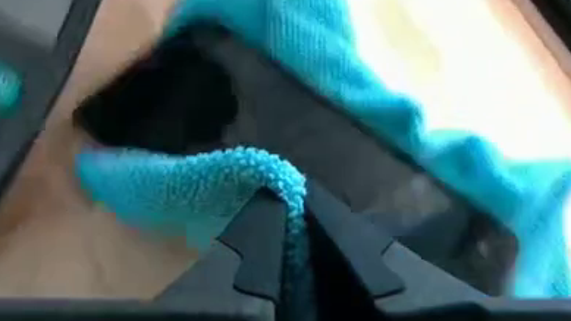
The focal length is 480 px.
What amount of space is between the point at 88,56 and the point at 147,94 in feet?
0.106

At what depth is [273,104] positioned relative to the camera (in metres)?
0.180

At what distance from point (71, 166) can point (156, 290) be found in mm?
53

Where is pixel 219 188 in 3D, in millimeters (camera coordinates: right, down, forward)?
(-15, 6, 110)

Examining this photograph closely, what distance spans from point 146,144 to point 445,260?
0.366 ft

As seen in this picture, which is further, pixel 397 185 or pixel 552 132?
pixel 552 132

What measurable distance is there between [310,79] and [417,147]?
49 millimetres

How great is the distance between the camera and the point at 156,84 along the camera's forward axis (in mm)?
177

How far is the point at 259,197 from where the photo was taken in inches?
3.68

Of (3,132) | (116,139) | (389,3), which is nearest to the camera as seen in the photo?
(3,132)

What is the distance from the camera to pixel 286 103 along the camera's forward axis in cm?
18.1

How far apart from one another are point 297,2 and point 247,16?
2.1cm

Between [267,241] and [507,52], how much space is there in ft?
0.858

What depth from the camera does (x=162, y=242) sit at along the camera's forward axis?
167 millimetres

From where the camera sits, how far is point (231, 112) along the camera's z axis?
17.6 cm

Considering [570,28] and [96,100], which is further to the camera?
[570,28]

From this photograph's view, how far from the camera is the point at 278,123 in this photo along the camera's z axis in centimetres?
17.7

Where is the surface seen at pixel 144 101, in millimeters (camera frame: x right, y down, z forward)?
(-53, -22, 174)

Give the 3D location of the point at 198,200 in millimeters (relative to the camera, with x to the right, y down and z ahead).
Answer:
(-21, 9, 116)

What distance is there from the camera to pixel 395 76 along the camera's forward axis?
24.3 centimetres

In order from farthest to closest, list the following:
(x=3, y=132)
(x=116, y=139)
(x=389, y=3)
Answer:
1. (x=389, y=3)
2. (x=116, y=139)
3. (x=3, y=132)

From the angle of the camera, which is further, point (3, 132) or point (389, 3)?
point (389, 3)

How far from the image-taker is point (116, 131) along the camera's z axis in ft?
0.559
